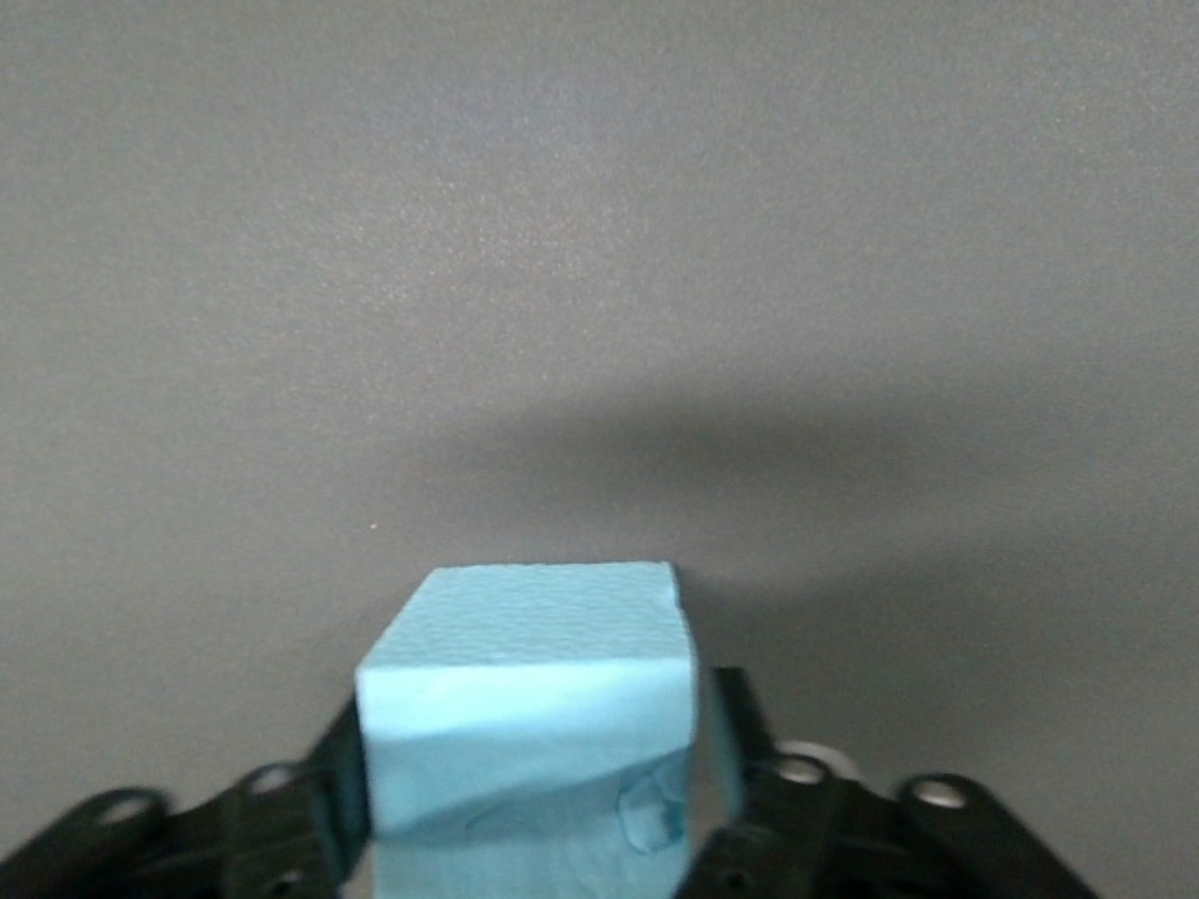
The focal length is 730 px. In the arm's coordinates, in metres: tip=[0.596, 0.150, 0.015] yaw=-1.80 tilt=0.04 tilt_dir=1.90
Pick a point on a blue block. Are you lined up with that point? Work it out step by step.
Blue block: pixel (529, 720)
Spot straight below the gripper: (559, 732)
Error right in the picture ≈ 0.000 m
Error up in the picture ≈ 0.025 m
Picture right, in the arm's axes = (cos(yaw), sin(yaw)) = (cos(-1.80), sin(-1.80)) = (-0.227, -0.974)
Picture up, in the arm's axes = (-sin(yaw), cos(yaw)) = (0.974, -0.227)
Move = error right × picture right + error up × picture up = 0.000 × (-0.227, -0.974) + 0.025 × (0.974, -0.227) = (0.024, -0.006) m
New position = tip + move = (0.596, 0.150) + (0.024, -0.006) = (0.620, 0.144) m
Length of the move = √(0.024² + (-0.006)²) = 0.025 m
Lined up (within 0.02 m)? 0.025 ≥ 0.02, so no
